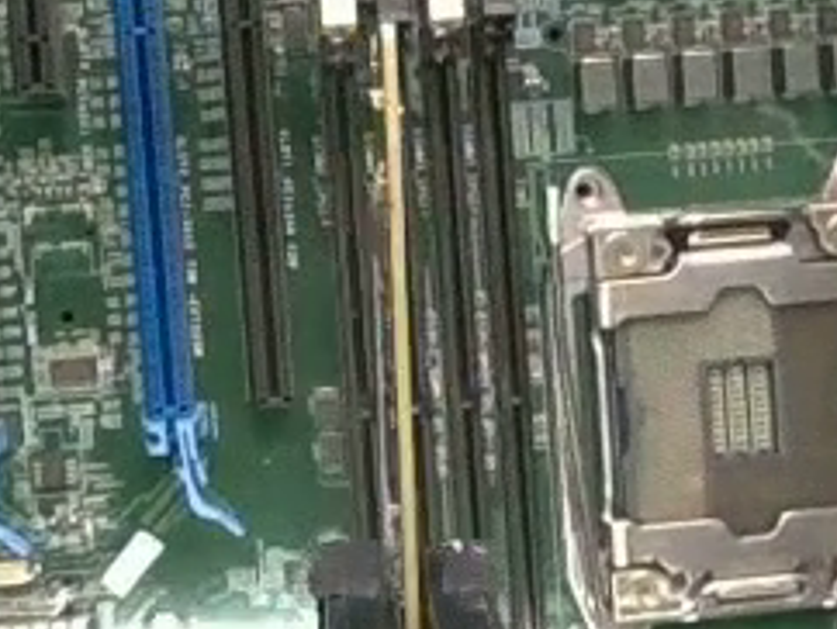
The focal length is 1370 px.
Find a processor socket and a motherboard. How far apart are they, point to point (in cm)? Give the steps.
Processor socket: at (731, 343), depth ~ 27.9 cm
Motherboard: at (171, 184), depth ~ 27.1 cm
Offset in the image plane ~ 11.9 cm
Depth offset = 27.9 - 27.1 = 0.8 cm
Distance = sqrt(offset in the image plane**2 + depth offset**2) = sqrt(11.9**2 + 0.8**2) = 11.9 cm
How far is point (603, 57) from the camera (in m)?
0.275
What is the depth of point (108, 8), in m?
0.274
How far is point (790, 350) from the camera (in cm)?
28.0
